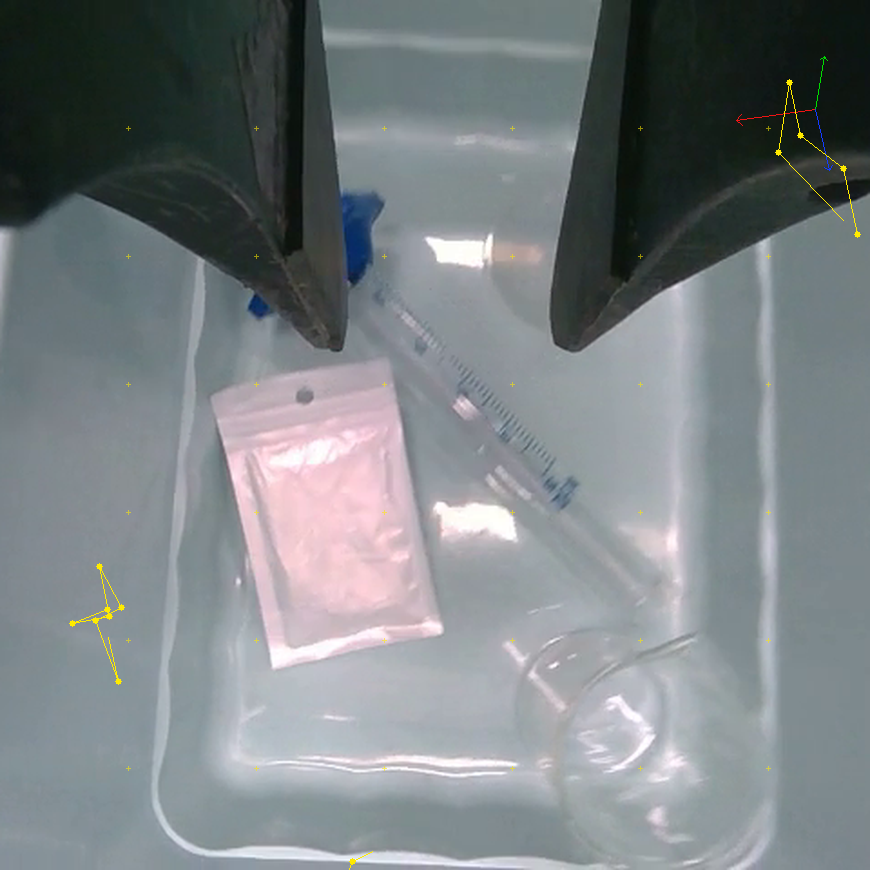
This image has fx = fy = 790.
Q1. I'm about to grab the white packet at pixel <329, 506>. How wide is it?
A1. Roughly 61 mm

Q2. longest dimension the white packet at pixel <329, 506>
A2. Roughly 98 mm

